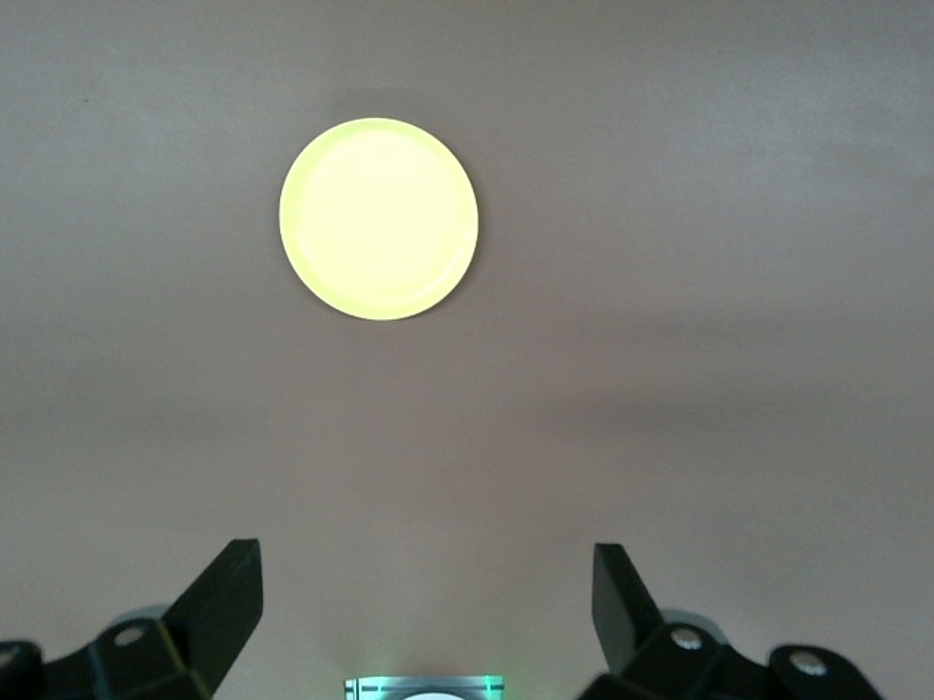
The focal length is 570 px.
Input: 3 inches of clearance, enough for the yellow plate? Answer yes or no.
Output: no
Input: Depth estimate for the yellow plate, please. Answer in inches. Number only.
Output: 21.1
